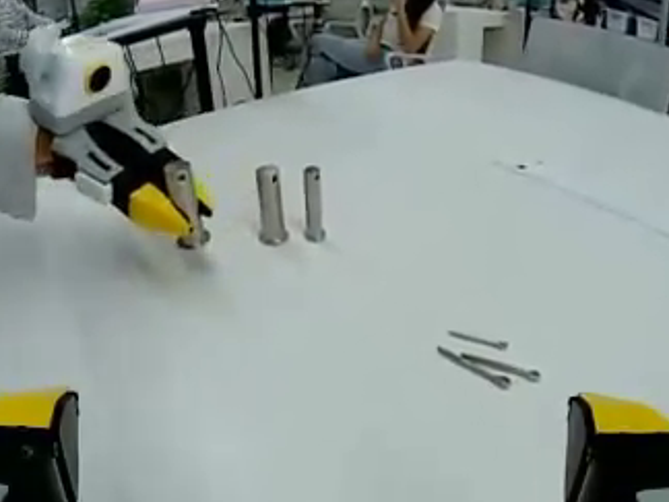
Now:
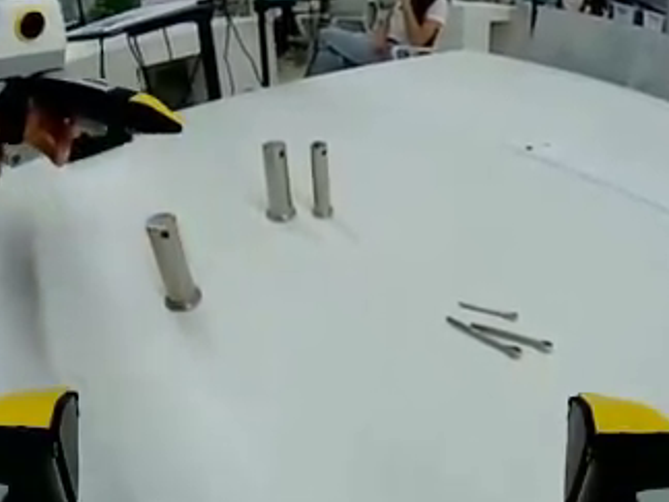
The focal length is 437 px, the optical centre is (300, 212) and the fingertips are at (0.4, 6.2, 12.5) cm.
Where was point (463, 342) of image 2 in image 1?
[454, 372]
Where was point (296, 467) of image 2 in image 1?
[291, 490]
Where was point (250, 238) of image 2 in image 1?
[245, 261]
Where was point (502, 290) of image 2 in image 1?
[492, 317]
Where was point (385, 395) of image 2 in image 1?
[376, 425]
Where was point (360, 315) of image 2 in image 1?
[352, 343]
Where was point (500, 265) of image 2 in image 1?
[491, 291]
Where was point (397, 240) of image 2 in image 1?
[389, 266]
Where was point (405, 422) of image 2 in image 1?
[396, 451]
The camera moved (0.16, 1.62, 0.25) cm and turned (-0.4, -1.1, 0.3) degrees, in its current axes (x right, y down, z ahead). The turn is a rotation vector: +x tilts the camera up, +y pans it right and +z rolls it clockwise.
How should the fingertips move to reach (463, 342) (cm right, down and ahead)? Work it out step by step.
In image 1: (454, 372)
Lens distortion: too large to triangulate
Estimated depth ~ 23.4 cm
Right of the camera ~ 9.5 cm
Down from the camera ~ 7.6 cm
Offset = (right, down, depth) - fingertips = (9.5, 7.6, 23.4) - (0.4, 6.2, 12.5) = (9.1, 1.4, 10.9) cm
Between the fingers? no
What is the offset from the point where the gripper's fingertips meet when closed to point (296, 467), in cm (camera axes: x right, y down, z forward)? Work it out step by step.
In image 1: (291, 490)
Lens distortion: too large to triangulate
Estimated depth ~ 17.5 cm
Right of the camera ~ -0.2 cm
Down from the camera ~ 11.7 cm
Offset = (right, down, depth) - fingertips = (-0.2, 11.7, 17.5) - (0.4, 6.2, 12.5) = (-0.6, 5.5, 5.0) cm
Between the fingers? no
